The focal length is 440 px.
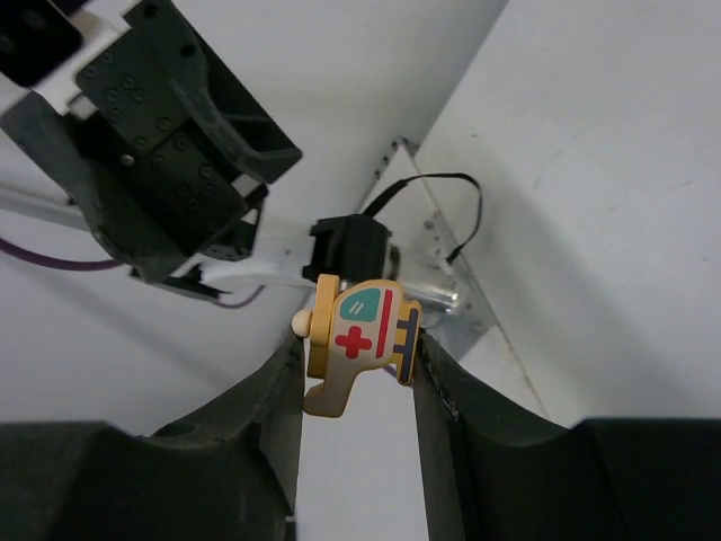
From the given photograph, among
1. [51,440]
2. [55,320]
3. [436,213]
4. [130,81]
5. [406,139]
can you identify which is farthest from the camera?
[55,320]

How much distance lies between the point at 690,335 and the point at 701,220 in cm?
7.8

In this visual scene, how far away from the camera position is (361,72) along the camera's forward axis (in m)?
0.682

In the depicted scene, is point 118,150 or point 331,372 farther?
point 118,150

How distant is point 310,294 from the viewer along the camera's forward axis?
961 millimetres

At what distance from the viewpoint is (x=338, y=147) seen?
753 mm

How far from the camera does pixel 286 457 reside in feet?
0.325

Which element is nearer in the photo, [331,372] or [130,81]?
[331,372]

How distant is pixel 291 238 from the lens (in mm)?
469

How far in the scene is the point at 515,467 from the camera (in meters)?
0.046

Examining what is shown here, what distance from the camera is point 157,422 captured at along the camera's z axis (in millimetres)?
1122

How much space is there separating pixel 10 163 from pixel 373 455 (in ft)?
2.245

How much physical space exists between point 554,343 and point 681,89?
21.6 cm

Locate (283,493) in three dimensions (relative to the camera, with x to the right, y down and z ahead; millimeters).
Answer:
(-17, 46, 93)

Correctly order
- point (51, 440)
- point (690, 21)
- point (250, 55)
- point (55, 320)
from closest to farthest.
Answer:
point (51, 440)
point (690, 21)
point (250, 55)
point (55, 320)

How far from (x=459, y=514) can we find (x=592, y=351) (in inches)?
12.24

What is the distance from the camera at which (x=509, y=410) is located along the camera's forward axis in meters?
0.082

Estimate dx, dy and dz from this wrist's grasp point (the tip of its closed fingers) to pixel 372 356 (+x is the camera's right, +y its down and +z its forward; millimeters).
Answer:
(4, 2, -11)

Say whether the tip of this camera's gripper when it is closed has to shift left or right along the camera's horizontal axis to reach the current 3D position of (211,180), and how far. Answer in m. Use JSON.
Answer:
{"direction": "left", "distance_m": 0.070}

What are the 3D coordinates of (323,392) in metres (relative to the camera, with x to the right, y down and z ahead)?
(-0.013, 0.037, 0.137)

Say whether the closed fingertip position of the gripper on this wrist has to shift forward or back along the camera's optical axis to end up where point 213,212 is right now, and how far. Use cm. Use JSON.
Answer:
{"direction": "forward", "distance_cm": 6.1}

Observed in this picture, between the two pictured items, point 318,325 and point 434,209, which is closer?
point 318,325

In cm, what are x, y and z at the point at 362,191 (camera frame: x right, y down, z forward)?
(-0.7, -15.1, 81.5)

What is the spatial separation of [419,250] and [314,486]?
0.407 m

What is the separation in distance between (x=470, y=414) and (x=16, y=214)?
0.879 meters

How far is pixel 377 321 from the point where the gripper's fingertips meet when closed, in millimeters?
13

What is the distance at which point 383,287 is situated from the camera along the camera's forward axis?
5.62 inches
